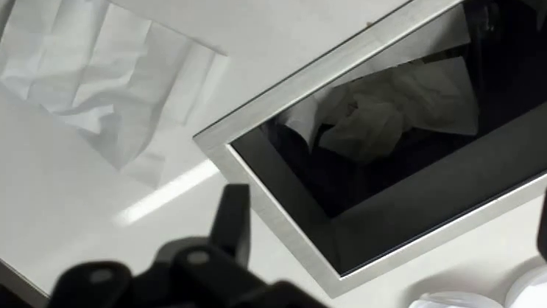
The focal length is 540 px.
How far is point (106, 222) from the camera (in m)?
0.405
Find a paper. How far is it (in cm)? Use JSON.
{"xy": [93, 63], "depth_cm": 33.5}
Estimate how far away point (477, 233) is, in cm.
44.4
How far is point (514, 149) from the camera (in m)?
0.433
